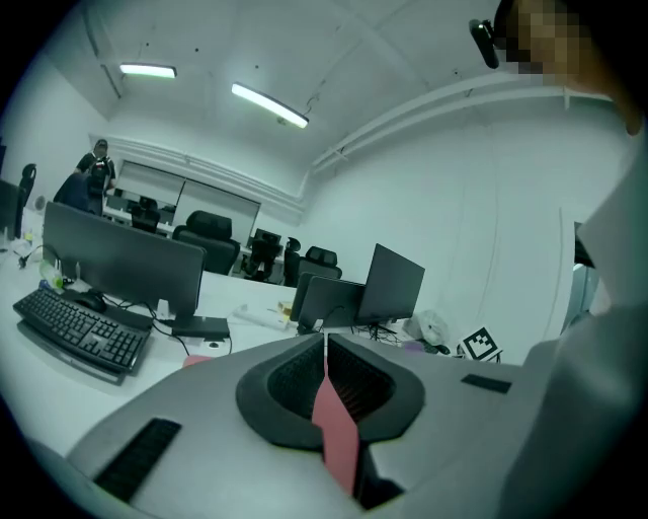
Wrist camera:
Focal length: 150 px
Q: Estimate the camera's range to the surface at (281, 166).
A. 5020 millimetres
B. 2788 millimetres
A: B. 2788 millimetres
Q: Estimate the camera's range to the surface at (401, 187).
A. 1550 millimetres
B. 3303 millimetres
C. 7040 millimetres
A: A. 1550 millimetres
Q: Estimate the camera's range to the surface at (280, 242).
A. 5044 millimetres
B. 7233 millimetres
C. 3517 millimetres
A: C. 3517 millimetres
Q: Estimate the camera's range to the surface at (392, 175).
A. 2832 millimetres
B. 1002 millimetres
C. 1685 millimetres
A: C. 1685 millimetres
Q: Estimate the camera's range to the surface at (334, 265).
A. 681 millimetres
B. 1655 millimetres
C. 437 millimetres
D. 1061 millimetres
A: B. 1655 millimetres
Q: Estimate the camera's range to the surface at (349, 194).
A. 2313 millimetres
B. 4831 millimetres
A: A. 2313 millimetres
